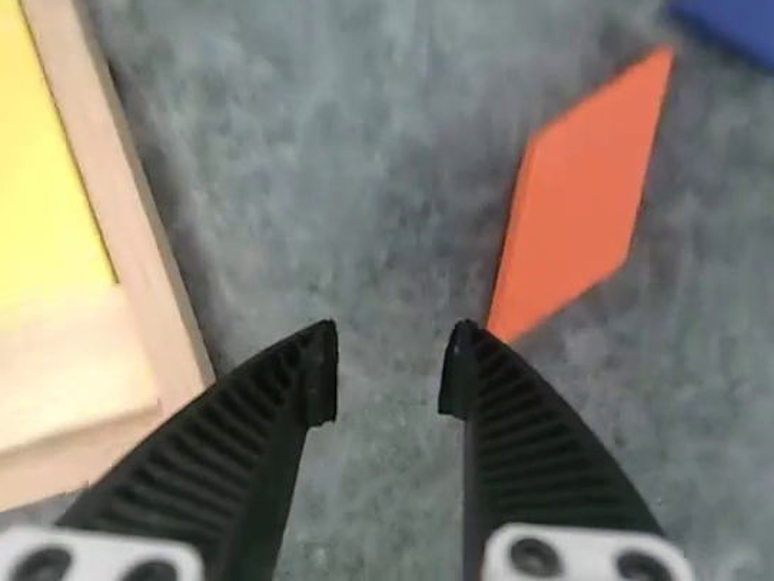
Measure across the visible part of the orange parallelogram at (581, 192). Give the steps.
Real span: about 2.6 cm
Edge pixels: (519, 178), (637, 205)
Span in the image = sqrt((637 - 519)^2 + (205 - 178)^2) = 121 px
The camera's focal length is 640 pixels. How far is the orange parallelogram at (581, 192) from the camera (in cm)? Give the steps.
Distance from the camera = focal length * real span / span in the image = 640 * 2.6 / 121 = 13.8 cm
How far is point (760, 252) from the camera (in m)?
0.151
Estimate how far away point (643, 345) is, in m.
0.153
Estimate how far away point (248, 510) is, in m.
0.082
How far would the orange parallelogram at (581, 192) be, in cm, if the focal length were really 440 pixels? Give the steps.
Distance from the camera = focal length * real span / span in the image = 440 * 2.6 / 121 = 9.5 cm
